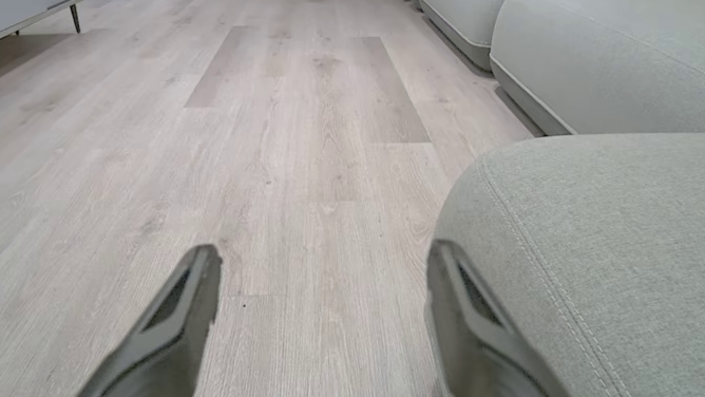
<question>Distance of the point at 402,385 from the lens?</question>
<answer>roughly 0.73m</answer>
<question>What's the front-to-back distance from the point at 651,57 to the point at 4,178, relative to the camera?</question>
<answer>roughly 0.27m</answer>
<question>Estimate the true distance between the point at 362,158 and the point at 651,57.</question>
<answer>roughly 0.65m</answer>
<question>how far away is the point at 198,116 from the camera in this shot</question>
<answer>roughly 1.59m</answer>
<question>How far does the point at 131,29 lie from the point of view of this shot?</question>
<answer>roughly 2.67m</answer>
<question>Less than 0.72m between the lens and the point at 307,93?</question>
<answer>no</answer>
<question>Can you measure the point at 131,29 to the point at 198,116?</question>
<answer>roughly 1.44m</answer>
